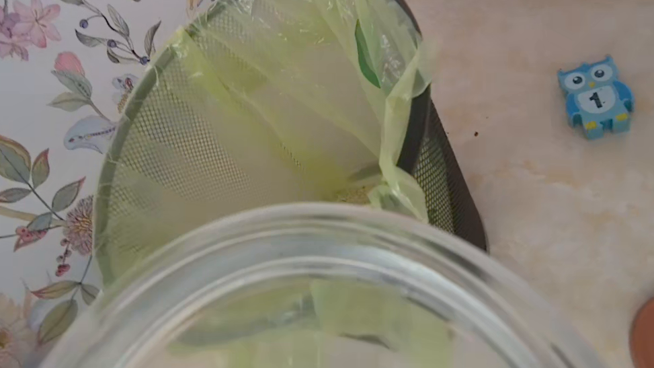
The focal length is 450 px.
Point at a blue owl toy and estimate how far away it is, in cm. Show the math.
Location: (597, 95)
Opposite edges: (589, 64), (605, 129)
Size in pixels = √((605 − 589)² + (129 − 64)²) = 67 px
True size ≈ 6.2 cm
Distance from the camera = focal length × true size ÷ size in pixels = 450 × 6.2 ÷ 67 = 41.6 cm
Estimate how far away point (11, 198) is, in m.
0.610
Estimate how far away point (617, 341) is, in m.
0.347
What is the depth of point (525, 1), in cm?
52.0
